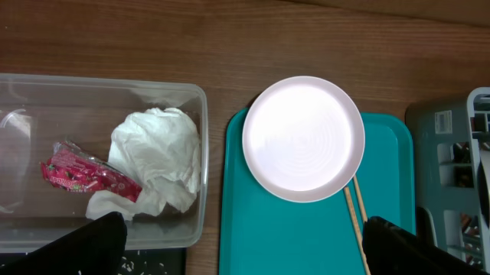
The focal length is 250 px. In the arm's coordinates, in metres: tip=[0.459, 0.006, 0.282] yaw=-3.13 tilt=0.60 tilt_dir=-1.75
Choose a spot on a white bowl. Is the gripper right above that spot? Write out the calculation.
White bowl: pixel (303, 127)
Where the gripper would land: (220, 185)
Error right in the picture ≈ 0.127 m
Error up in the picture ≈ 0.092 m
Picture right, in the arm's axes = (cos(yaw), sin(yaw)) = (cos(-3.13), sin(-3.13)) = (-1.000, -0.012)
Picture up, in the arm's axes = (-sin(yaw), cos(yaw)) = (0.012, -1.000)
Move = error right × picture right + error up × picture up = 0.127 × (-1.000, -0.012) + 0.092 × (0.012, -1.000) = (-0.126, -0.094) m
Target = tip + move = (0.459, 0.006) + (-0.126, -0.094) = (0.333, -0.088) m
Distance to move = √((-0.126)² + (-0.094)²) = 0.157 m
Lined up (within 0.02 m)? 0.157 ≥ 0.02, so no
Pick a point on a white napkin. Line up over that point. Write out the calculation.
White napkin: pixel (155, 148)
Where the gripper would land: (220, 185)
Error right in the picture ≈ -0.091 m
Error up in the picture ≈ 0.052 m
Picture right, in the arm's axes = (cos(yaw), sin(yaw)) = (cos(-3.13), sin(-3.13)) = (-1.000, -0.012)
Picture up, in the arm's axes = (-sin(yaw), cos(yaw)) = (0.012, -1.000)
Move = error right × picture right + error up × picture up = -0.091 × (-1.000, -0.012) + 0.052 × (0.012, -1.000) = (0.092, -0.051) m
Target = tip + move = (0.459, 0.006) + (0.092, -0.051) = (0.551, -0.045) m
Distance to move = √(0.092² + (-0.051)²) = 0.105 m
Lined up before the move (within 0.02 m)? 0.105 ≥ 0.02, so no
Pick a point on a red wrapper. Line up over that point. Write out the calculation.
Red wrapper: pixel (77, 173)
Where the gripper would land: (220, 185)
Error right in the picture ≈ -0.189 m
Error up in the picture ≈ 0.017 m
Picture right, in the arm's axes = (cos(yaw), sin(yaw)) = (cos(-3.13), sin(-3.13)) = (-1.000, -0.012)
Picture up, in the arm's axes = (-sin(yaw), cos(yaw)) = (0.012, -1.000)
Move = error right × picture right + error up × picture up = -0.189 × (-1.000, -0.012) + 0.017 × (0.012, -1.000) = (0.189, -0.015) m
Target = tip + move = (0.459, 0.006) + (0.189, -0.015) = (0.648, -0.009) m
Distance to move = √(0.189² + (-0.015)²) = 0.190 m
Lined up before the move (within 0.02 m)? 0.190 ≥ 0.02, so no
